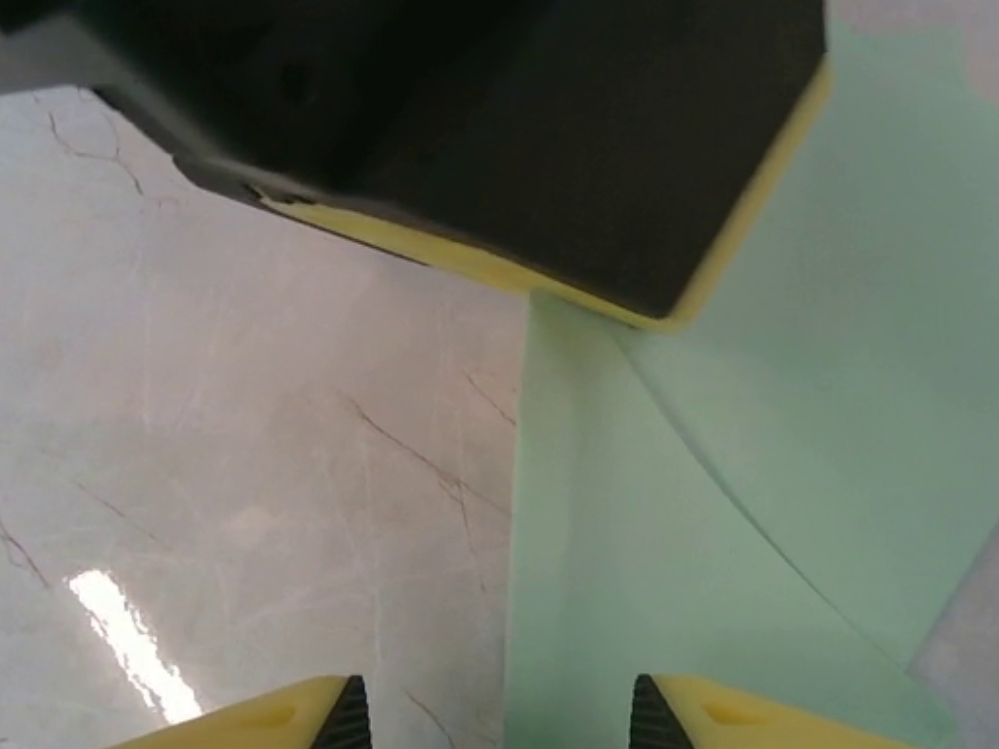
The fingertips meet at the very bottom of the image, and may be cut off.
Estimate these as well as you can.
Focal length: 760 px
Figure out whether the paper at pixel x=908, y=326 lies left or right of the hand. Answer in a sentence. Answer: To center on the paper at pixel x=908, y=326, the arm must translate right.
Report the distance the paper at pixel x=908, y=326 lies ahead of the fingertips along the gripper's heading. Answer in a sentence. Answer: In the pointing direction, the distance still to close between the jaws and the paper at pixel x=908, y=326 is 6 cm.
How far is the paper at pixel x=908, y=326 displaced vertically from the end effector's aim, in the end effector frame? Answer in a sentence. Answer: In the wrist view, the vertical jog that puts the tool tip in line with the paper at pixel x=908, y=326 is 3 cm up.
